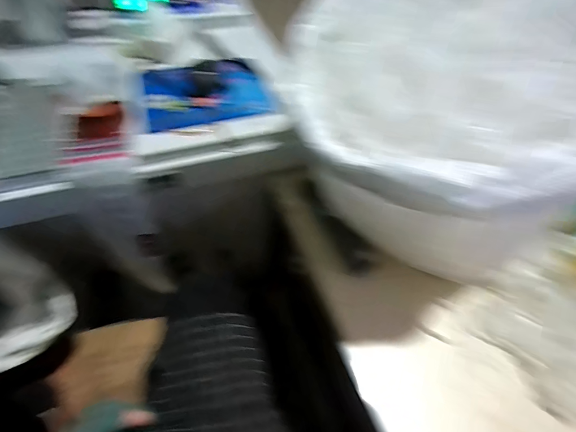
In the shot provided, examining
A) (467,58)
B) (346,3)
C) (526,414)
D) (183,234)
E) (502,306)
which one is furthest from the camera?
(183,234)

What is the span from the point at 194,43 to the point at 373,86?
1.829ft

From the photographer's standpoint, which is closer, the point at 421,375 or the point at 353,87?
the point at 353,87

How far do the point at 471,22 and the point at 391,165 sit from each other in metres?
0.186

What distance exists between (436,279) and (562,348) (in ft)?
0.570

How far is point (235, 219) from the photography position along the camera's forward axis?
77.8cm

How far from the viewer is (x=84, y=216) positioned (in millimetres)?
516

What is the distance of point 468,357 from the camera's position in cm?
51.9

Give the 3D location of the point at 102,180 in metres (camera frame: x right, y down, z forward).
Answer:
(-0.295, -0.056, 0.491)

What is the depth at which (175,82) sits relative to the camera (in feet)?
2.029

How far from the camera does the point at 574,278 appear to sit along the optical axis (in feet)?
1.644

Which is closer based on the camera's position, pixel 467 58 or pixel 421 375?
pixel 467 58

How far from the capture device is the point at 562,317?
0.493 meters

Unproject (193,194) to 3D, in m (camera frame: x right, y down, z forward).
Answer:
(-0.202, -0.046, 0.669)

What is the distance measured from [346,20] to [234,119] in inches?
10.50

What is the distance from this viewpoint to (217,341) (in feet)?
1.381

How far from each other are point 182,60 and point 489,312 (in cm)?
75.7

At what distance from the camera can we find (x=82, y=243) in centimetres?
71.7

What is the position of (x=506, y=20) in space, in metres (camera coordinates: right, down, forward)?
(0.206, -0.186, 0.324)

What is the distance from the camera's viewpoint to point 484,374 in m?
0.507

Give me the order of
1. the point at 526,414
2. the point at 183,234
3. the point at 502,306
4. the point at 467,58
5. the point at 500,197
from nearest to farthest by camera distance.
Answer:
the point at 500,197 → the point at 467,58 → the point at 526,414 → the point at 502,306 → the point at 183,234

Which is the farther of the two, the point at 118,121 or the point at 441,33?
the point at 118,121

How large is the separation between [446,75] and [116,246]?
0.555 m
